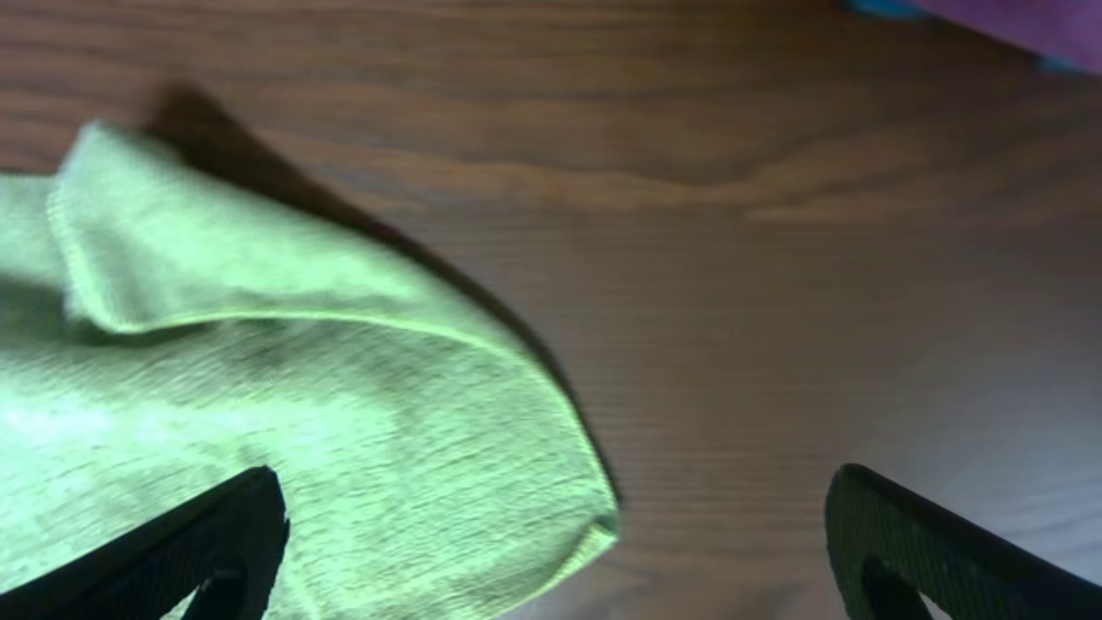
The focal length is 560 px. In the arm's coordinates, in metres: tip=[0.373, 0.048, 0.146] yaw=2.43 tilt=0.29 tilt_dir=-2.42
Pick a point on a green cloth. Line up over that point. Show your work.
Green cloth: at (231, 341)
Where the gripper would land: (533, 338)
Offset right in the image ≈ -0.134 m
Offset up in the image ≈ -0.002 m
Image right, in the arm's axes = (cos(yaw), sin(yaw)) = (cos(2.43), sin(2.43)) = (-0.757, 0.653)
Image up, in the arm's axes = (-sin(yaw), cos(yaw)) = (-0.653, -0.757)
Move = offset right · image right + offset up · image up = -0.134 · (-0.757, 0.653) + (-0.002) · (-0.653, -0.757) = (0.103, -0.086) m
Goal = tip + move = (0.373, 0.048) + (0.103, -0.086) = (0.476, -0.038) m
Distance to move = √(0.103² + (-0.086)²) = 0.134 m
Lined up to begin with (within 0.02 m)? 0.134 ≥ 0.02, so no
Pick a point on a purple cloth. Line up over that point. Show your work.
Purple cloth: at (1046, 31)
Where the gripper would land: (533, 338)
Offset right in the image ≈ 0.194 m
Offset up in the image ≈ 0.122 m
Image right, in the arm's axes = (cos(yaw), sin(yaw)) = (cos(2.43), sin(2.43)) = (-0.757, 0.653)
Image up, in the arm's axes = (-sin(yaw), cos(yaw)) = (-0.653, -0.757)
Move = offset right · image right + offset up · image up = 0.194 · (-0.757, 0.653) + 0.122 · (-0.653, -0.757) = (-0.227, 0.034) m
Goal = tip + move = (0.373, 0.048) + (-0.227, 0.034) = (0.146, 0.082) m
Distance to move = √((-0.227)² + 0.034²) = 0.230 m
Lined up to begin with (within 0.02 m)? 0.230 ≥ 0.02, so no
